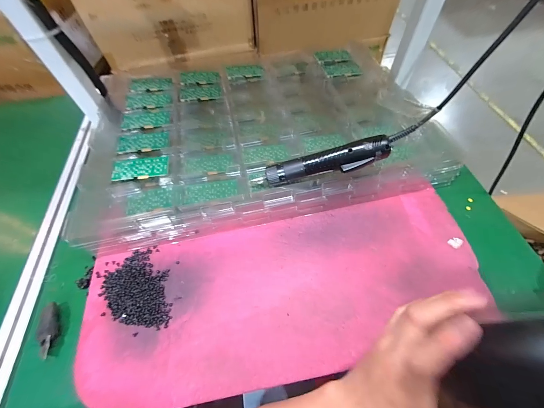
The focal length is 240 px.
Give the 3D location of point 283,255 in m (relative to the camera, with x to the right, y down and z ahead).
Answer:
(0.019, 0.087, 0.407)

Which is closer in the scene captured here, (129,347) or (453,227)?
(129,347)

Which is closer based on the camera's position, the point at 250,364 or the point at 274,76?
the point at 250,364

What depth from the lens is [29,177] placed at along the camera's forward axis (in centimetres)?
105.5

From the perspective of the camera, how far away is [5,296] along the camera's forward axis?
393mm

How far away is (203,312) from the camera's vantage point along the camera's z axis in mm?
361

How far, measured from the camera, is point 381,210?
1.438ft

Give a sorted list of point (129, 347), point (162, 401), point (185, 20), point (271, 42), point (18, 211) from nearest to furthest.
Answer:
point (162, 401), point (129, 347), point (185, 20), point (271, 42), point (18, 211)

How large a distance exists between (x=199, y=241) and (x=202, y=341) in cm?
15.6

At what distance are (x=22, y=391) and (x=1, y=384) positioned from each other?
42 mm

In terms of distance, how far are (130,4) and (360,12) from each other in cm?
77.6

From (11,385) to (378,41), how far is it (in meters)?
1.365

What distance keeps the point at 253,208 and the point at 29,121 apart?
120.4 cm

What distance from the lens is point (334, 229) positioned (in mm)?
425

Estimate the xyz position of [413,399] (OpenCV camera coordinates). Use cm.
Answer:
(9.8, 13.5, 16.8)

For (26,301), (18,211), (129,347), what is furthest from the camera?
(18,211)

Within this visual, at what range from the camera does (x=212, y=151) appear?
1.619ft

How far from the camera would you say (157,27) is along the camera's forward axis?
79.8cm

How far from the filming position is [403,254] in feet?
1.291

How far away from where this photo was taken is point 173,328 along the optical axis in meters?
0.354

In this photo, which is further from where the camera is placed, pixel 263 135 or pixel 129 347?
pixel 263 135

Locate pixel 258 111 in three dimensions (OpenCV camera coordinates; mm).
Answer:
(-31, -209, 551)

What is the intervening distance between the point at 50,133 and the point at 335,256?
135.9 centimetres
